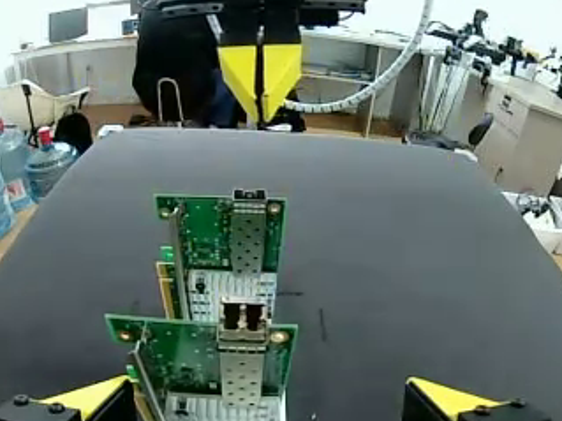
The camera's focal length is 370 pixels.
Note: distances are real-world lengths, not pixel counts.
- Any idea how far point (x=159, y=27) is from point (x=342, y=282)? Answer in a sentence.
- In the real scene, point (x=159, y=27) and point (x=342, y=282) are separated by 5.5 ft, point to point.
- how far is point (x=492, y=59) from point (x=437, y=50) in real life
Tell me briefly.
- The straight-line distance between point (x=437, y=50) and point (x=492, y=59) is 1.8 ft.
- how far is point (x=439, y=59) from point (x=140, y=187) in real life
Tell me briefly.
- Point (x=140, y=187) and point (x=439, y=59) sit about 8.1 ft from each other.
- Where along the depth axis is point (x=342, y=282), counting from the camera? Answer in a sentence.
- From the viewpoint of this photo, point (x=342, y=282) is 1.1 ft away.
- Point (x=140, y=187) or point (x=437, y=50): which one is nearer the camera? Answer in a sentence.
- Of the two, point (x=140, y=187) and point (x=437, y=50), the one nearest the camera is point (x=140, y=187).
- From the camera, how far is point (x=90, y=300)? Tell me briefly.
- The camera is separated from point (x=90, y=300) by 1.0 ft.
- How far away does point (x=439, y=59) sit from the point where this was shot? Tell me briefly.
- Point (x=439, y=59) has a depth from the camera of 7.5 ft.
- Please report the distance between the lens and point (x=159, y=27). Tell me briefly.
- The z-distance from the camera to point (x=159, y=27) is 5.1 ft.
